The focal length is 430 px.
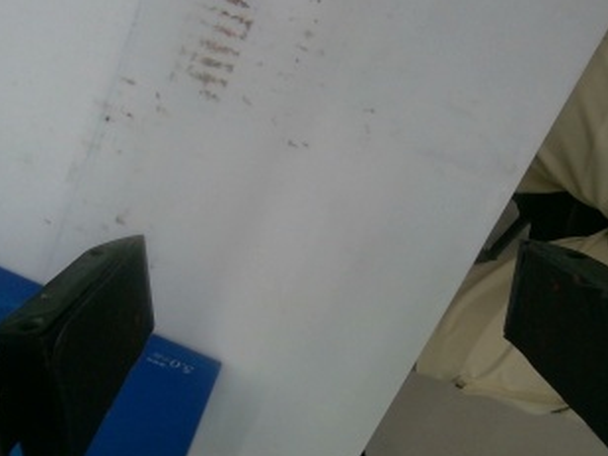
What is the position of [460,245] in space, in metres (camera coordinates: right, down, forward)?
(0.128, 0.015, 0.357)

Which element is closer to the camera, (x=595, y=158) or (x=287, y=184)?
(x=287, y=184)

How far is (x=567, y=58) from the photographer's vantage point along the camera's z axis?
336 mm

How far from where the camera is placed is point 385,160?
1.113 feet

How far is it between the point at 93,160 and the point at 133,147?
3.3cm

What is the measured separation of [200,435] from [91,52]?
1.051 feet

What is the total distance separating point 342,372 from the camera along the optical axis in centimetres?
36.6

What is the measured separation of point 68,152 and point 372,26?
0.810 ft

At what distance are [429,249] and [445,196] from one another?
4.5 cm

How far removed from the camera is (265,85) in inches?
12.67

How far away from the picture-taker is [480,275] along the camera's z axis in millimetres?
554

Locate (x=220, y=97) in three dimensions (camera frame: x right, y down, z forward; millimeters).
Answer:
(-63, -97, 317)

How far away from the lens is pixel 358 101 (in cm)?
33.0

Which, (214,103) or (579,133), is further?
(579,133)

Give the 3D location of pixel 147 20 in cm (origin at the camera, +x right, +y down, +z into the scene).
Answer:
(-11.0, -14.5, 29.4)

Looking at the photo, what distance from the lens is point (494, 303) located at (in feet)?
1.720

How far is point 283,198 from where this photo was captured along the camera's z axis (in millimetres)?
339

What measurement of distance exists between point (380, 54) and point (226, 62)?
0.376 ft

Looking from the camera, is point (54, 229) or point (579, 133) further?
point (579, 133)

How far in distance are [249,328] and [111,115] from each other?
19.8 cm

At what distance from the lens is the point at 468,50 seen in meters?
0.328
